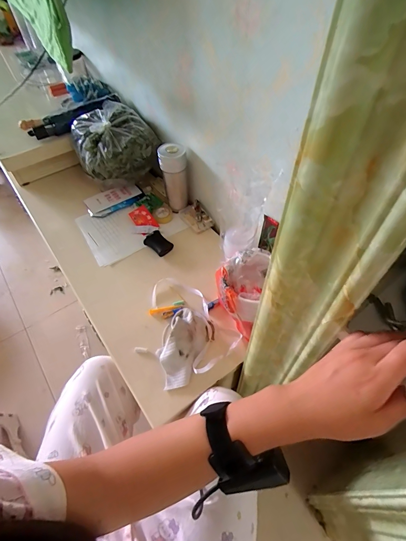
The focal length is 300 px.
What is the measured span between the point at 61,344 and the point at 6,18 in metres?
1.303

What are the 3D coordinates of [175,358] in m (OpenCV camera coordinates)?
(-0.055, 0.176, 0.594)

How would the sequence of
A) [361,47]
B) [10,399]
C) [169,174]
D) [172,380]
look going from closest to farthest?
[361,47], [172,380], [169,174], [10,399]

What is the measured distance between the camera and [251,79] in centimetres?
50.9

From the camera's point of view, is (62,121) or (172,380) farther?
(62,121)

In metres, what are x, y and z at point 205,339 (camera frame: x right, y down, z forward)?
(0.005, 0.148, 0.636)

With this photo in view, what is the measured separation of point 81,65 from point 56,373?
1109mm

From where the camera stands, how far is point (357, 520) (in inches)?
20.32

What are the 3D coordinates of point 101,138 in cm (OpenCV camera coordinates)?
(-26.8, -34.8, 78.4)

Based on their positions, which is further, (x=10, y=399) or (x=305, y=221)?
(x=10, y=399)

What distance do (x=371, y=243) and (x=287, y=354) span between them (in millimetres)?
246

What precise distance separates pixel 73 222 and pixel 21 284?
41.8 centimetres

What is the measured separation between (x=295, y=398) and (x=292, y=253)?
13.5cm

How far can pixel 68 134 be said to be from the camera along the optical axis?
2.805 feet

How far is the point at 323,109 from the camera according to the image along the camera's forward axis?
18.8 centimetres

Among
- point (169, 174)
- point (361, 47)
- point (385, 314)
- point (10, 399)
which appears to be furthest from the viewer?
point (10, 399)

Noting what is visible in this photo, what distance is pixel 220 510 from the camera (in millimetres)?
440

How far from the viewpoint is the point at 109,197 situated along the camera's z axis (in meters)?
0.897

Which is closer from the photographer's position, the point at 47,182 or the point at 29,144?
the point at 29,144

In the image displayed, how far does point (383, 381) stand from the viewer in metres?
0.245

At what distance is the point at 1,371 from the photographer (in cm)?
92.4

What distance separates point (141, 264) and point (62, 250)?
22.9 cm

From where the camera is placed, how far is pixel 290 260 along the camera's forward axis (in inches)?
11.61
